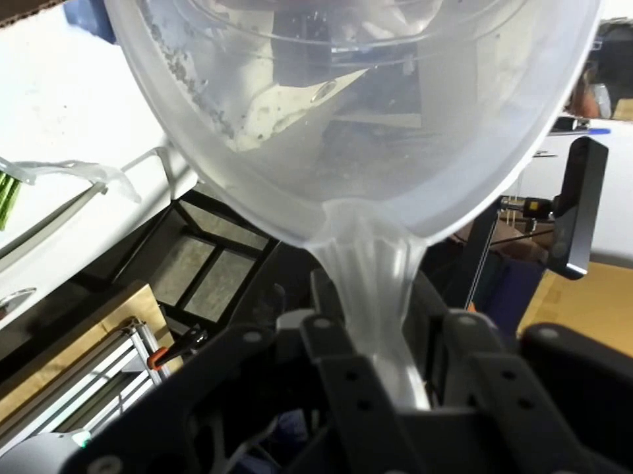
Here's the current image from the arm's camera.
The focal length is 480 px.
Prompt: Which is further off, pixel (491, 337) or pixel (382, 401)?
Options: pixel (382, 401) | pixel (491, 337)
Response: pixel (491, 337)

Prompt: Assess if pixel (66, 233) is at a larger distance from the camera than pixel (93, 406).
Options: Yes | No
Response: No

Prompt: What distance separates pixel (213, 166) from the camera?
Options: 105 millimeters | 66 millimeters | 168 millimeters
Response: 168 millimeters

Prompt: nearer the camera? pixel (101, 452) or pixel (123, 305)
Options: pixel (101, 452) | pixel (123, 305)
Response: pixel (101, 452)

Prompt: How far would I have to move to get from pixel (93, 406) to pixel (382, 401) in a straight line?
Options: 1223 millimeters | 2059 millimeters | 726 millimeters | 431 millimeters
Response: 726 millimeters

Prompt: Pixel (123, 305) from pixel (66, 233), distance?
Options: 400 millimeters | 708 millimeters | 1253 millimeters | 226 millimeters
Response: 226 millimeters

